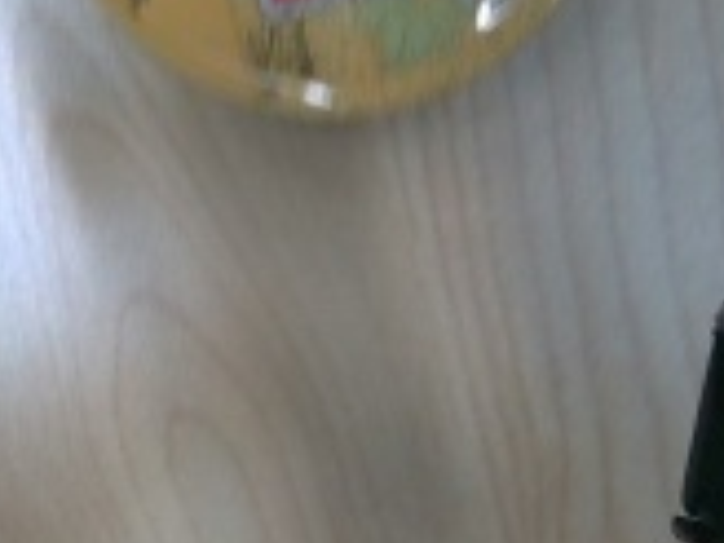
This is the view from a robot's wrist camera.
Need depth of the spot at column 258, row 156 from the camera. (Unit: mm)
144
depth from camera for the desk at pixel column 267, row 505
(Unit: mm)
162
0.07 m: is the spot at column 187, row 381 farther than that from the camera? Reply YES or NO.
YES.
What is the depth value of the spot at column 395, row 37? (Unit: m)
0.117
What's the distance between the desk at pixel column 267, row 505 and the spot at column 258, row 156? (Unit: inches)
2.4
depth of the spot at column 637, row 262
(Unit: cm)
15.9
